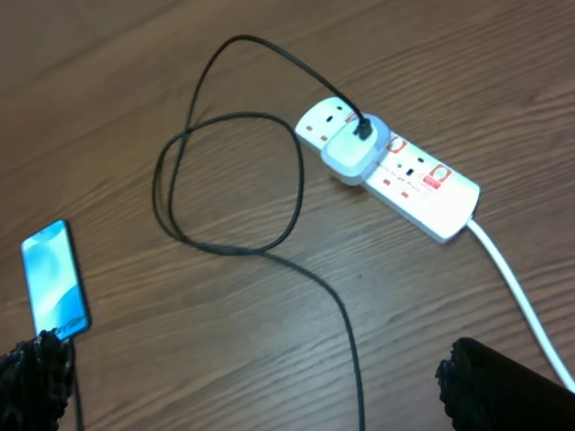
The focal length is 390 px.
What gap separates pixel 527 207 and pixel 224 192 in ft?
1.051

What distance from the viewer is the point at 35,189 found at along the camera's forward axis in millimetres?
543

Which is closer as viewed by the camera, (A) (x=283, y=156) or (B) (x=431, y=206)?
(B) (x=431, y=206)

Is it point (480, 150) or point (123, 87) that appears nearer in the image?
point (480, 150)

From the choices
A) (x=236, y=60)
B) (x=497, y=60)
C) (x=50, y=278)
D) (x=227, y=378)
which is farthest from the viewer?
(x=236, y=60)

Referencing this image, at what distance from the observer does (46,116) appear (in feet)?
1.917

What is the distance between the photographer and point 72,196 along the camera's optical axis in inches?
20.55

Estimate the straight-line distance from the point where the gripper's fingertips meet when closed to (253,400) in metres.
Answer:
0.334

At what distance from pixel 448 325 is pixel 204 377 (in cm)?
25.1

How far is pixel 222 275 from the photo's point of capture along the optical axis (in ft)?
1.437

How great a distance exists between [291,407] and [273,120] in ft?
1.067

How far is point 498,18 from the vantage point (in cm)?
46.3

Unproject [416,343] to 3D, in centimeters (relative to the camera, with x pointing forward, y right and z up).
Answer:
(37.5, 12.1, -12.1)

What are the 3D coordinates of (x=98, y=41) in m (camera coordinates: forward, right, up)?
(0.602, -0.303, 0.280)

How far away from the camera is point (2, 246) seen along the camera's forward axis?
1.717 ft

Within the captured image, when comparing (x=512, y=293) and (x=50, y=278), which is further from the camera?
(x=50, y=278)

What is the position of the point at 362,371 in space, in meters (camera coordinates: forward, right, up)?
(0.377, 0.071, -0.150)

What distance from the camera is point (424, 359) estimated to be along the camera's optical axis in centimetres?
36.9

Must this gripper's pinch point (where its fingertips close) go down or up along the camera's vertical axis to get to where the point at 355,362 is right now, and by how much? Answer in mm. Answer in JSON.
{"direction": "down", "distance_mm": 108}

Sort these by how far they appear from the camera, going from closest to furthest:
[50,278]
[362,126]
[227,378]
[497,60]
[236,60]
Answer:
[362,126] → [227,378] → [497,60] → [50,278] → [236,60]

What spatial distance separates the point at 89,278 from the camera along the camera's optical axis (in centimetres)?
47.6

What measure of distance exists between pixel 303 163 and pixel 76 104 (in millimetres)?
380

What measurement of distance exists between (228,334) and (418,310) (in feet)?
0.645

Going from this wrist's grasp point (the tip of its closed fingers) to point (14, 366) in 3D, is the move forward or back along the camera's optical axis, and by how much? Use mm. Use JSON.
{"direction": "back", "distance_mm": 24}

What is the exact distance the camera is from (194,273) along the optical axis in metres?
0.446

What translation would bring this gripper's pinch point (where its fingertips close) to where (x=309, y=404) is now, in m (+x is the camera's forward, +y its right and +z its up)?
(0.283, 0.027, -0.148)

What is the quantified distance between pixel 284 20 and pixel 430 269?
1.246 ft
